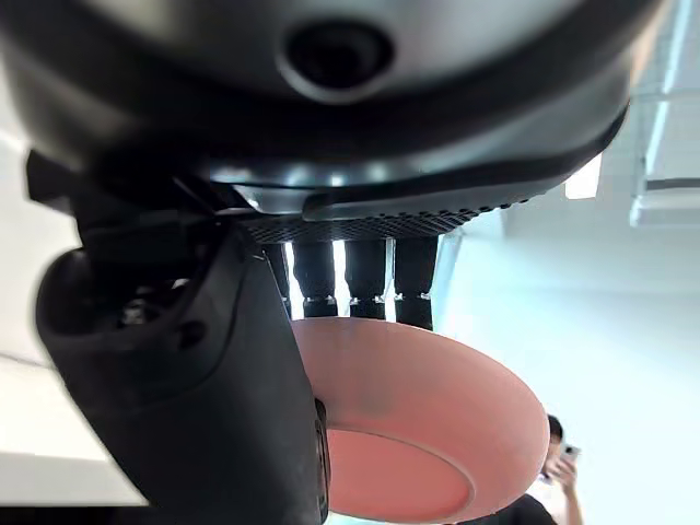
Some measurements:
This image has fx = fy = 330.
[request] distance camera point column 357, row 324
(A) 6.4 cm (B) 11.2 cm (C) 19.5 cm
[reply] B
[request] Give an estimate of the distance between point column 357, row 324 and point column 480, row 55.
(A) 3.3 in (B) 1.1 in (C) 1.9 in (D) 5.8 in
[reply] A
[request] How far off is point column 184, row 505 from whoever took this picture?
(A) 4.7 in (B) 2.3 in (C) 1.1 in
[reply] B
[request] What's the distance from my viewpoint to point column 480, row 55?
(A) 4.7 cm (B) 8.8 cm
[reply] A
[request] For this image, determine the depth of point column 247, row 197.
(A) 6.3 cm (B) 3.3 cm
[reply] A
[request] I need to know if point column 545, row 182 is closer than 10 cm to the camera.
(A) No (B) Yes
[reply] B
